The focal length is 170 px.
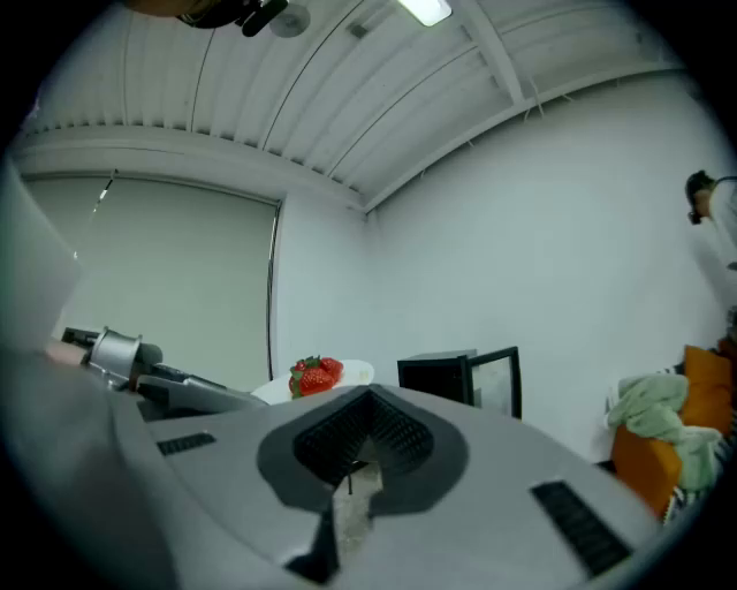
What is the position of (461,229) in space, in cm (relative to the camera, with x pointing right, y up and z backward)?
(77.3, 55.4, -133.6)

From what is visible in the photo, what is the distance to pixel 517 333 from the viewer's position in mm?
966

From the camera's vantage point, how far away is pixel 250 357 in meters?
1.115

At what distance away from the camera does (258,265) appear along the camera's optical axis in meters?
1.313

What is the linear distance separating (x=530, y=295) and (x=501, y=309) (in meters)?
0.223

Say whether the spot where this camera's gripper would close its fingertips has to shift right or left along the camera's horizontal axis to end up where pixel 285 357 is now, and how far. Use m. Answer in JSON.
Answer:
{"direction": "left", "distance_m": 0.596}

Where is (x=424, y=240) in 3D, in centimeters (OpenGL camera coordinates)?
(51.4, 52.1, -157.8)

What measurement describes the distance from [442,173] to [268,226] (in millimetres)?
1796

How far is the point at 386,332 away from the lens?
5.713 feet

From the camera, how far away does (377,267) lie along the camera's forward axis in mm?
1933

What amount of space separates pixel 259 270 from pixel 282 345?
26.39 inches

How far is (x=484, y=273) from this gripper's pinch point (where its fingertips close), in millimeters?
1402

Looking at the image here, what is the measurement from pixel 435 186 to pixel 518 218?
0.875 m

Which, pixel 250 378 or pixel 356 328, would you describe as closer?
pixel 250 378

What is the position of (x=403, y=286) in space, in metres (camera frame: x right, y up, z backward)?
(0.323, 0.082, -1.675)

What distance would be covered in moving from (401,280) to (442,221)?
0.683m

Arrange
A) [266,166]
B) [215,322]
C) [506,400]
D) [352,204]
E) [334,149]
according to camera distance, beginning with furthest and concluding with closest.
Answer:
[352,204]
[334,149]
[266,166]
[215,322]
[506,400]

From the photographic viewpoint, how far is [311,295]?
1382 mm

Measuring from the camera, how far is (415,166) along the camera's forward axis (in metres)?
1.508

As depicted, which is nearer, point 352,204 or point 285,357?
point 285,357

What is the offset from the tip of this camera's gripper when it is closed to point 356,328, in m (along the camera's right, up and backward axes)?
(-0.124, -0.264, -1.481)

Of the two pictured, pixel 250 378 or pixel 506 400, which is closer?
pixel 506 400

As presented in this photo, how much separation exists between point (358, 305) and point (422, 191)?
1.373 m

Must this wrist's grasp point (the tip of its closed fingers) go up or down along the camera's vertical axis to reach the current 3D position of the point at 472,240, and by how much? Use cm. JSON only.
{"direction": "up", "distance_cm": 49.7}

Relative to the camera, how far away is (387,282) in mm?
1815

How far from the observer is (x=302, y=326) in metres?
1.265

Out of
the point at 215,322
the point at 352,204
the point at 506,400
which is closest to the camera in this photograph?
the point at 506,400
